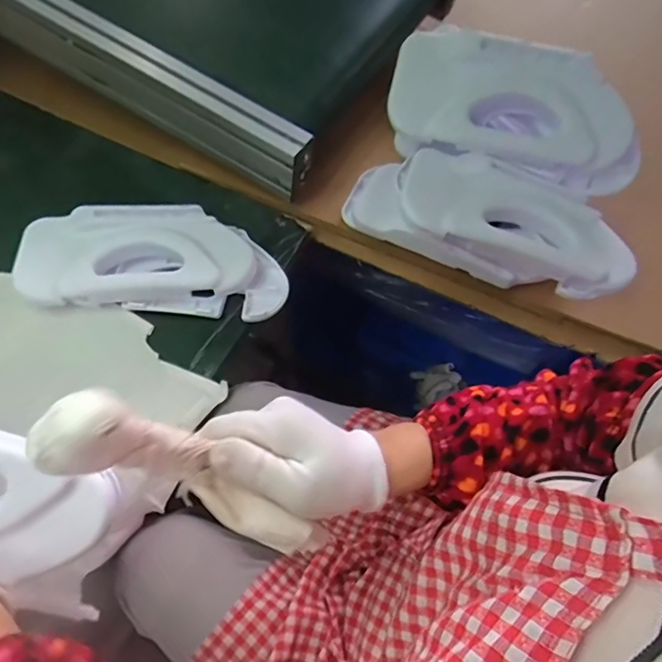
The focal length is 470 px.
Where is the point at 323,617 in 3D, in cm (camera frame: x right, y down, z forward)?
(-0.6, 25.8, 42.7)

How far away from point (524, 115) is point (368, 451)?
438mm

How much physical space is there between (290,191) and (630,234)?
70.3 cm

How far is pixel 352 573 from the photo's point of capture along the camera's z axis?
462 millimetres

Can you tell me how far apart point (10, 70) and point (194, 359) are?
20.97 inches

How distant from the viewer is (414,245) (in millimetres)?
554

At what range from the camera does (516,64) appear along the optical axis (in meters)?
0.510

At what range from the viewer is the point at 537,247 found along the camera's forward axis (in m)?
0.498

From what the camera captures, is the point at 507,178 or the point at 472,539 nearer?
the point at 472,539

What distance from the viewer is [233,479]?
0.265 m

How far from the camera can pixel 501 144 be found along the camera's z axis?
51.9cm

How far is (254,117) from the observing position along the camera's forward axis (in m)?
0.539

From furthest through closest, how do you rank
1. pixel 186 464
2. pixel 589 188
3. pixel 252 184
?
pixel 252 184 → pixel 589 188 → pixel 186 464

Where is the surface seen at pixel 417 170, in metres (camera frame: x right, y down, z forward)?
(0.099, -0.184, 0.541)

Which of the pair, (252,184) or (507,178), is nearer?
(507,178)

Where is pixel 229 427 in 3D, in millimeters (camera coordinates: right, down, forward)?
(-59, 57, 278)

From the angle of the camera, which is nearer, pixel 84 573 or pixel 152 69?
pixel 84 573

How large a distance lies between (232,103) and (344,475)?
1.463 ft

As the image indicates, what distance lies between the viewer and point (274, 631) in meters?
0.416

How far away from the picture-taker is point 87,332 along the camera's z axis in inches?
20.78

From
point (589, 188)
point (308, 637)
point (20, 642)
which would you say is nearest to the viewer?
point (20, 642)

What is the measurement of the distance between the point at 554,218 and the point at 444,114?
0.165 meters

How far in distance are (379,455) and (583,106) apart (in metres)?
0.451
